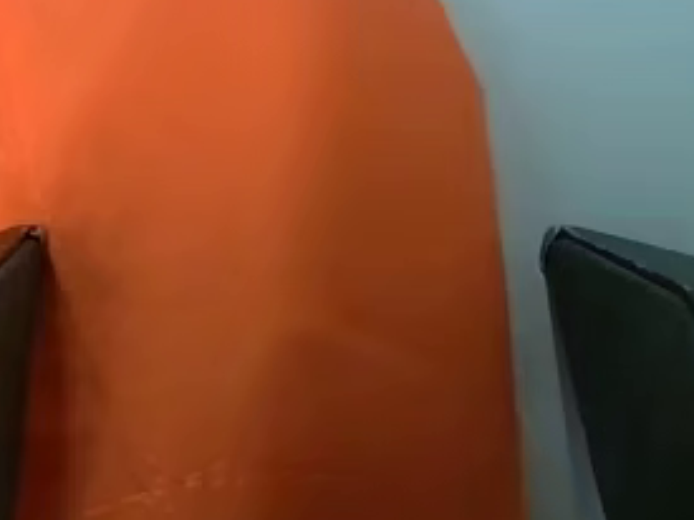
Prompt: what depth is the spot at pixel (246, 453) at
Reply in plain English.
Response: About 8.9 cm from the camera.

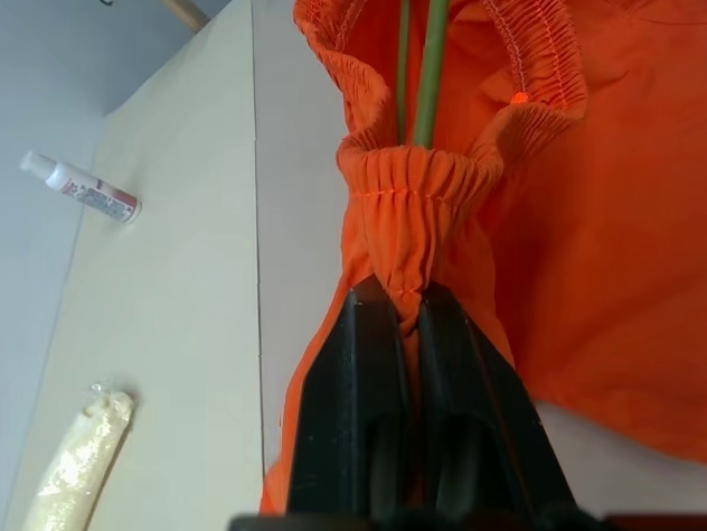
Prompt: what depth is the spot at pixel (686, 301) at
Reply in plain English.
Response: About 18.3 cm from the camera.

